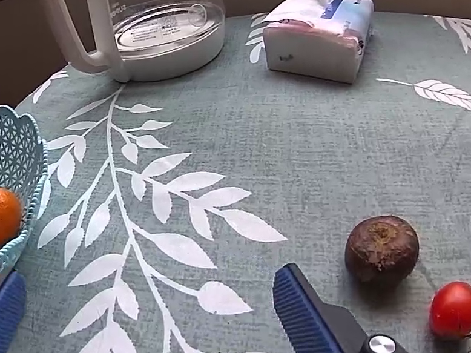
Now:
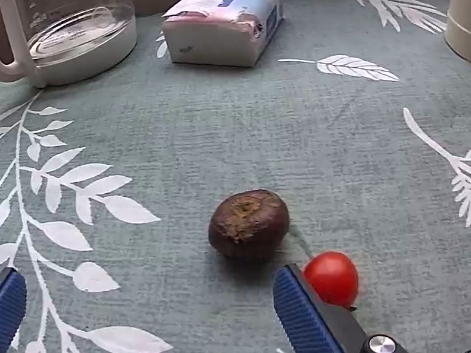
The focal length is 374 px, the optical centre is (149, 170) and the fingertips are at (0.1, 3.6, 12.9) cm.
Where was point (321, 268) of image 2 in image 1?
[451, 297]
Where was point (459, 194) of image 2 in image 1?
out of view
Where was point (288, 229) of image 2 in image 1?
[416, 257]
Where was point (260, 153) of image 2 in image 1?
[377, 176]
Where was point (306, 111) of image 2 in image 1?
[415, 136]
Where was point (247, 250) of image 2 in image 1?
[385, 277]
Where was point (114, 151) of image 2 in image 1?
[226, 160]
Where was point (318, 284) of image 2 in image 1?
[447, 312]
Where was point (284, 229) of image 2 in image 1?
[416, 258]
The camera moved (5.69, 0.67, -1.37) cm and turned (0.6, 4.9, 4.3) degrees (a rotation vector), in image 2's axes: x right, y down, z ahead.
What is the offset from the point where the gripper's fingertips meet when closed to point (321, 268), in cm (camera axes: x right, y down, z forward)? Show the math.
In image 1: (451, 297)
Lens distortion: too large to triangulate
Depth ≈ 14.3 cm
Right of the camera ≈ 7.3 cm
Down from the camera ≈ 4.2 cm
From the fingertips = (right, down, depth) - fingertips = (7.3, 4.2, 14.3) - (0.1, 3.6, 12.9) = (7.2, 0.6, 1.4) cm
Between the fingers? no
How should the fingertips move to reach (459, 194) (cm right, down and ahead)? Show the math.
In image 1: out of view, so can't triangulate
Depth ≈ 16.1 cm
Right of the camera ≈ 18.0 cm
Down from the camera ≈ 1.4 cm
From the fingertips = (right, down, depth) - fingertips = (18.0, 1.4, 16.1) - (0.1, 3.6, 12.9) = (17.9, -2.2, 3.2) cm
Between the fingers? no
